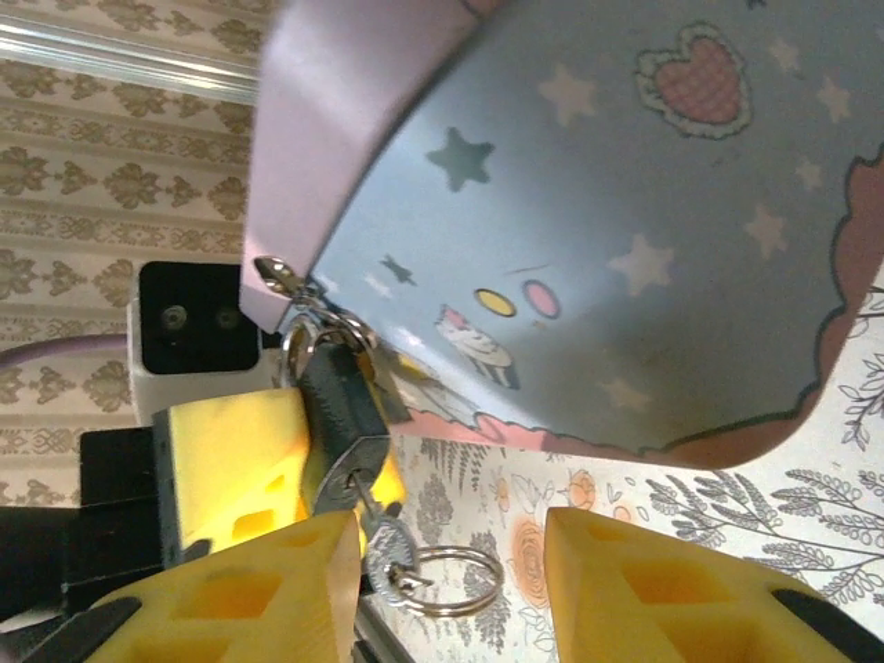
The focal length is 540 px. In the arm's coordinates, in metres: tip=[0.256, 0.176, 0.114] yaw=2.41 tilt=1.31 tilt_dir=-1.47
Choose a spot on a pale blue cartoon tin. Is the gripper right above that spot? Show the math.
Pale blue cartoon tin: at (622, 207)
Going straight down, the gripper lands at: (852, 513)
Error right in the picture ≈ 0.051 m (as if seen from straight overhead; perspective puts the point's pixel left of the landing spot)
Error up in the picture ≈ 0.038 m
Picture right, in the arm's axes = (cos(yaw), sin(yaw)) = (cos(2.41), sin(2.41)) = (-0.744, 0.668)
Picture up, in the arm's axes = (-sin(yaw), cos(yaw)) = (-0.668, -0.744)
Move = error right × picture right + error up × picture up = 0.051 × (-0.744, 0.668) + 0.038 × (-0.668, -0.744) = (-0.063, 0.006) m
New position = tip + move = (0.256, 0.176) + (-0.063, 0.006) = (0.193, 0.182) m
Distance to move = √((-0.063)² + 0.006²) = 0.063 m
Lined up (within 0.02 m)? 0.063 ≥ 0.02, so no
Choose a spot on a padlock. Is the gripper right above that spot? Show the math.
Padlock: at (339, 401)
Going straight down, the gripper lands at: (852, 513)
Error right in the picture ≈ -0.019 m
Error up in the picture ≈ 0.026 m
Picture right, in the arm's axes = (cos(yaw), sin(yaw)) = (cos(2.41), sin(2.41)) = (-0.744, 0.668)
Picture up, in the arm's axes = (-sin(yaw), cos(yaw)) = (-0.668, -0.744)
Move = error right × picture right + error up × picture up = -0.019 × (-0.744, 0.668) + 0.026 × (-0.668, -0.744) = (-0.003, -0.032) m
New position = tip + move = (0.256, 0.176) + (-0.003, -0.032) = (0.253, 0.144) m
Distance to move = √((-0.003)² + (-0.032)²) = 0.032 m
Lined up (within 0.02 m)? 0.032 ≥ 0.02, so no
